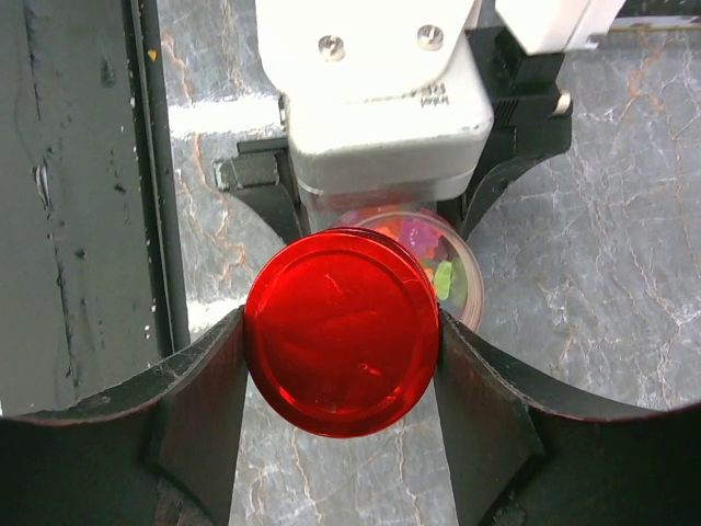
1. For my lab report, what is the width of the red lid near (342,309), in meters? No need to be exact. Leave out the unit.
0.06
